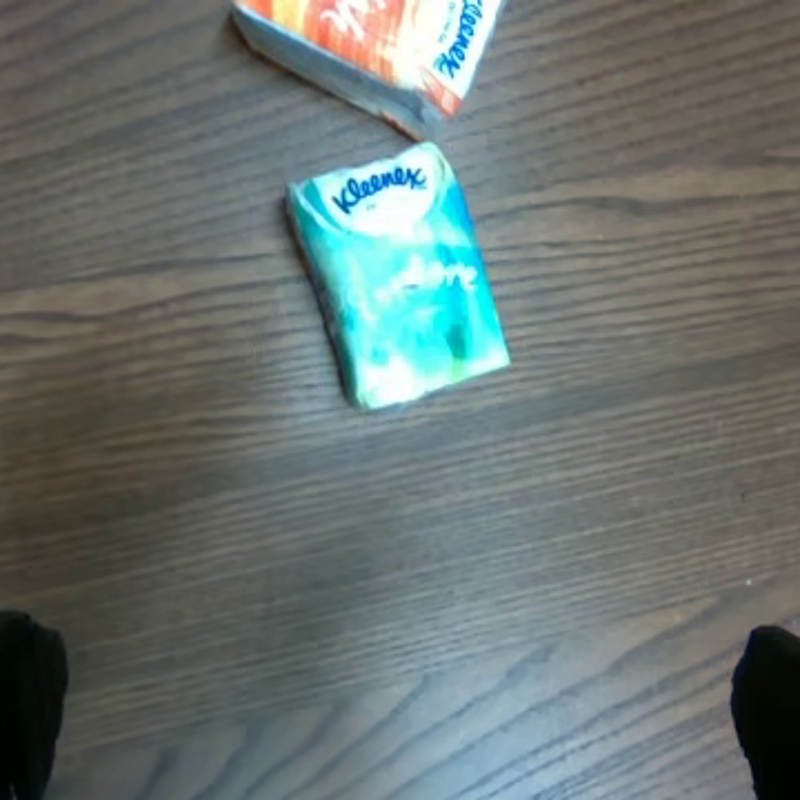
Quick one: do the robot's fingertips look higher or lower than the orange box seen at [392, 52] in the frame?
lower
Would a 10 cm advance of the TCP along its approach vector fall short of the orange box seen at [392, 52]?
yep
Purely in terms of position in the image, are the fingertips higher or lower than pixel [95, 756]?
higher
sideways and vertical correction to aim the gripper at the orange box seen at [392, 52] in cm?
right by 0.0; up by 7.2
